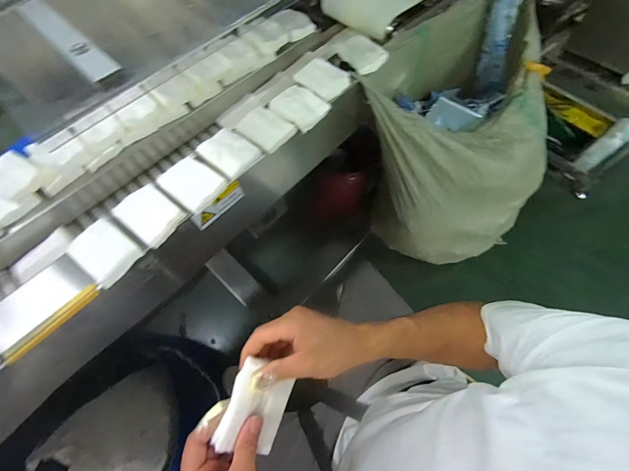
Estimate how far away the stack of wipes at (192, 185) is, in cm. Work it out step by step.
Opposite edges: (173, 165), (212, 201)
Actual size: about 9.3 cm
Size in the image = sqrt((212 - 173)^2 + (201 - 165)^2) = 53 px
Focal length: about 290 px
Distance from the camera = focal length * actual size / size in the image = 290 * 9.3 / 53 = 50.9 cm
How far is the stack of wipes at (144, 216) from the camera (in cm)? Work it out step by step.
Opposite edges: (127, 195), (171, 234)
Actual size: about 9.6 cm
Size in the image = sqrt((171 - 127)^2 + (234 - 195)^2) = 59 px
Distance from the camera = focal length * actual size / size in the image = 290 * 9.6 / 59 = 47.2 cm
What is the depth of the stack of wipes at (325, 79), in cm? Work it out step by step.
Opposite edges: (304, 66), (344, 91)
Actual size: about 9.7 cm
Size in the image = sqrt((344 - 304)^2 + (91 - 66)^2) = 47 px
Distance from the camera = focal length * actual size / size in the image = 290 * 9.7 / 47 = 59.9 cm
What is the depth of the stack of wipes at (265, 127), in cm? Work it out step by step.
Opposite edges: (246, 114), (285, 143)
Actual size: about 9.0 cm
Size in the image = sqrt((285 - 246)^2 + (143 - 114)^2) = 49 px
Distance from the camera = focal length * actual size / size in the image = 290 * 9.0 / 49 = 53.3 cm
